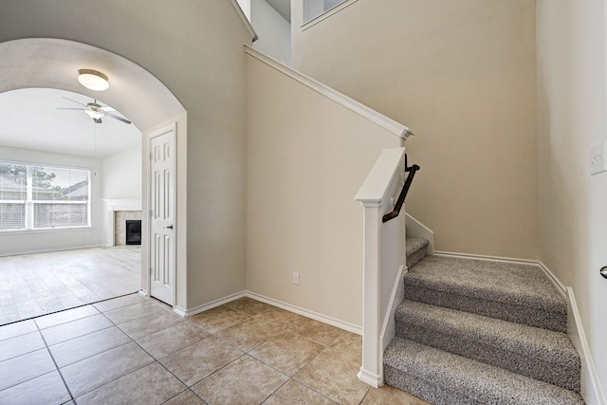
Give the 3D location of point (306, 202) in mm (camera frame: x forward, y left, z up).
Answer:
(2686, -35, 0)

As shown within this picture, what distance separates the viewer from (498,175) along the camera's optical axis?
8.43 feet

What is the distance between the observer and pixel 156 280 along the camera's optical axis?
125 inches

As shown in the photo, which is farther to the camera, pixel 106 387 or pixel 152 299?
pixel 152 299

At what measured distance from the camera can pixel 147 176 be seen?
330 centimetres

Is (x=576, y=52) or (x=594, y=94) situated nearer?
(x=594, y=94)

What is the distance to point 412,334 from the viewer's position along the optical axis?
1.81 metres

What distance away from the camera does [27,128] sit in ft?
17.2

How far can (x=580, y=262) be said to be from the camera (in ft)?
4.43

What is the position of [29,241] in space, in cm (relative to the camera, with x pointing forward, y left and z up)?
(651, 708, -101)

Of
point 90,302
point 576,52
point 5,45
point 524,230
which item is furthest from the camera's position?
point 90,302

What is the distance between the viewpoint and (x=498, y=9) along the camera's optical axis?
2.57 meters

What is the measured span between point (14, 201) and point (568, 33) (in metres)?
10.3

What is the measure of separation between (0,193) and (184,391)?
8297 millimetres

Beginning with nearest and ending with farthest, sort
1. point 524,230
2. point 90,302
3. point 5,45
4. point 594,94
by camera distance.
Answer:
point 594,94 < point 5,45 < point 524,230 < point 90,302

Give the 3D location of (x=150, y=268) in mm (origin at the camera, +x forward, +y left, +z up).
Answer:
(3258, 1984, -860)

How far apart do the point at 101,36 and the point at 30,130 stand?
5.26 metres

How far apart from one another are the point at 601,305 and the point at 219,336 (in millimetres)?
2502

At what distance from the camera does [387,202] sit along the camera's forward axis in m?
1.80

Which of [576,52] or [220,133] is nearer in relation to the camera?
[576,52]

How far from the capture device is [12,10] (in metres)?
1.71

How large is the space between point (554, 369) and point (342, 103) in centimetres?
234

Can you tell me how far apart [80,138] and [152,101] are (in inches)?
196
